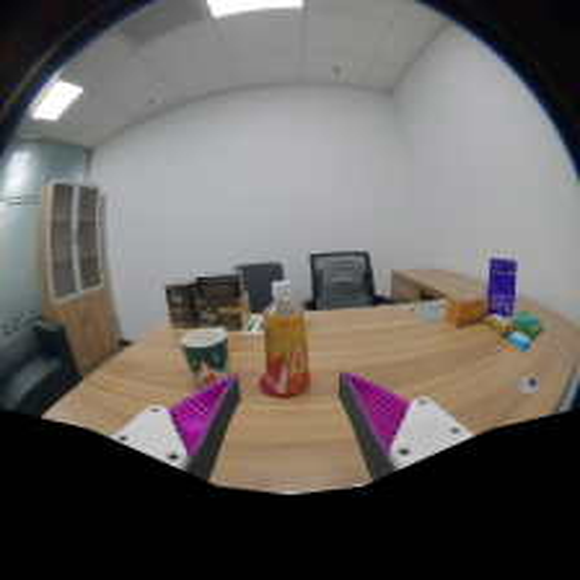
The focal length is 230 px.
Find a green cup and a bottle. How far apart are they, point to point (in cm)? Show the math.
Green cup: at (205, 350), depth ≈ 34.9 cm
Bottle: at (286, 337), depth ≈ 33.4 cm
Offset across the image ≈ 13.8 cm
Depth offset = 34.9 - 33.4 = 1.5 cm
Straight-line distance = √(offset across the image² + depth offset²) = √(13.8² + 1.5²) = 13.9 cm
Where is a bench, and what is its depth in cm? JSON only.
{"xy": [467, 363], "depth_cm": 34.5}
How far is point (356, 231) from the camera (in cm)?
180.3
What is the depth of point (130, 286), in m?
1.838
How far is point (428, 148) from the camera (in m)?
1.342
